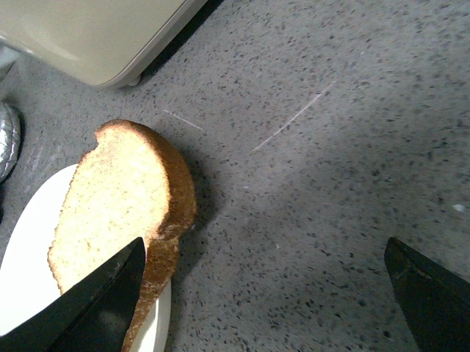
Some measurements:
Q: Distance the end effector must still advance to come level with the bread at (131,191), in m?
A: 0.054 m
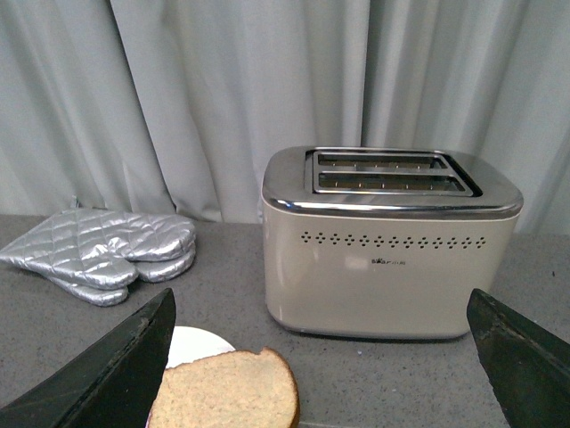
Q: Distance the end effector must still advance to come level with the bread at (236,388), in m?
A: 0.128 m
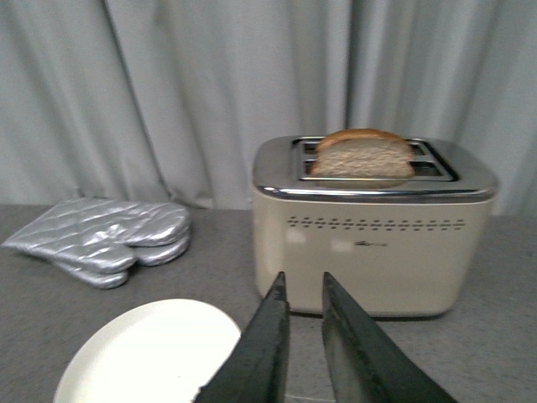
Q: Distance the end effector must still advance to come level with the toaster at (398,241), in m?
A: 0.194 m
